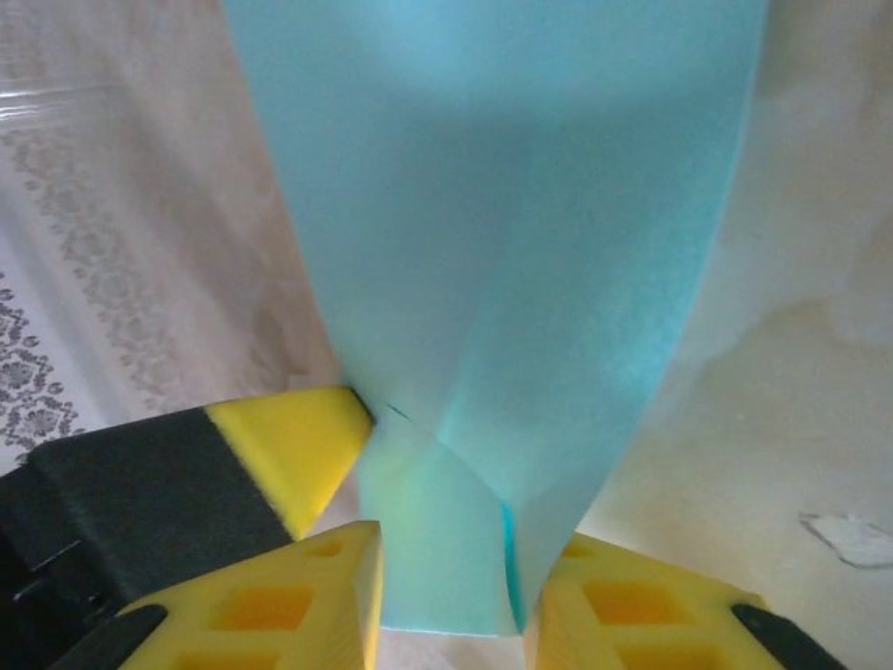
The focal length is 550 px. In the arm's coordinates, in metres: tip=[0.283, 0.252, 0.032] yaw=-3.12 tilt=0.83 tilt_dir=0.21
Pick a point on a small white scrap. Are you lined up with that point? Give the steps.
Small white scrap: pixel (850, 536)
Going straight down, the gripper lands at: (525, 486)
Offset right in the picture ≈ 0.046 m
Offset up in the picture ≈ 0.025 m (measured parallel to the ground, though from here the point appears below the landing spot)
Picture right, in the arm's axes = (cos(yaw), sin(yaw)) = (cos(-3.12), sin(-3.12)) = (-1.000, -0.022)
Picture up, in the arm's axes = (-sin(yaw), cos(yaw)) = (0.022, -1.000)
Move = offset right × picture right + offset up × picture up = 0.046 × (-1.000, -0.022) + 0.025 × (0.022, -1.000) = (-0.045, -0.026) m
New position = tip + move = (0.283, 0.252) + (-0.045, -0.026) = (0.238, 0.226) m
Distance to move = √((-0.045)² + (-0.026)²) = 0.052 m
Lined up (within 0.02 m)? 0.052 ≥ 0.02, so no
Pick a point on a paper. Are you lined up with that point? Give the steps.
Paper: pixel (489, 210)
Going straight down, the gripper lands at: (525, 486)
Offset right in the picture ≈ -0.013 m
Offset up in the picture ≈ 0.050 m
Picture right, in the arm's axes = (cos(yaw), sin(yaw)) = (cos(-3.12), sin(-3.12)) = (-1.000, -0.022)
Picture up, in the arm's axes = (-sin(yaw), cos(yaw)) = (0.022, -1.000)
Move = offset right × picture right + offset up × picture up = -0.013 × (-1.000, -0.022) + 0.050 × (0.022, -1.000) = (0.014, -0.050) m
New position = tip + move = (0.283, 0.252) + (0.014, -0.050) = (0.297, 0.202) m
Distance to move = √(0.014² + (-0.050)²) = 0.052 m
Lined up (within 0.02 m)? 0.052 ≥ 0.02, so no
